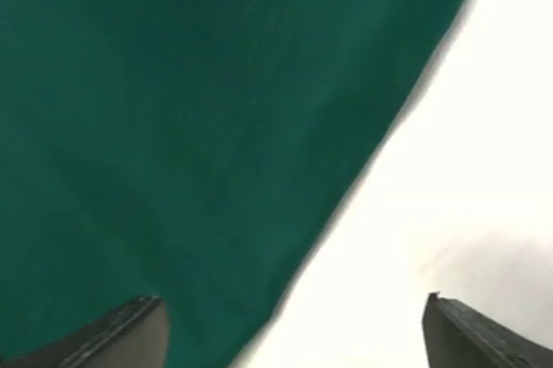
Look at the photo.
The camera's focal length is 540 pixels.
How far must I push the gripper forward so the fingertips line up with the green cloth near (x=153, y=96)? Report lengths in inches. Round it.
roughly 7 inches
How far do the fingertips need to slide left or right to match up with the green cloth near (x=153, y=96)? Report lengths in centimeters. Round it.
left: 8 centimeters
